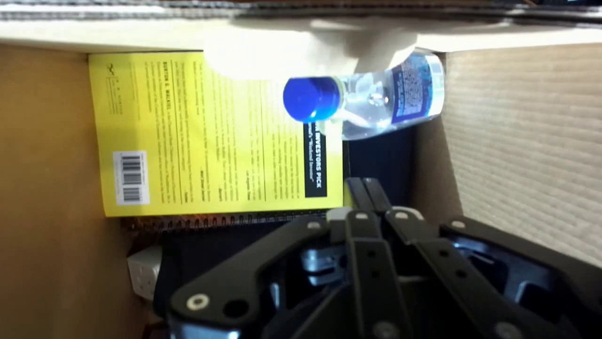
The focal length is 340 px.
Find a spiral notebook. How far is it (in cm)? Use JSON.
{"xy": [216, 220], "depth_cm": 33.4}
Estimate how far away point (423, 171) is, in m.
0.362
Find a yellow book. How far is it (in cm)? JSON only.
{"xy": [188, 141], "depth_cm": 29.6}
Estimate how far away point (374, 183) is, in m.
0.162
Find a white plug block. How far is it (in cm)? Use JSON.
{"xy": [144, 272], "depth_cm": 33.4}
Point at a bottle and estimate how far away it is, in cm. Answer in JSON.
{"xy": [371, 106], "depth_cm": 21.9}
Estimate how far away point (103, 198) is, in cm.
29.5
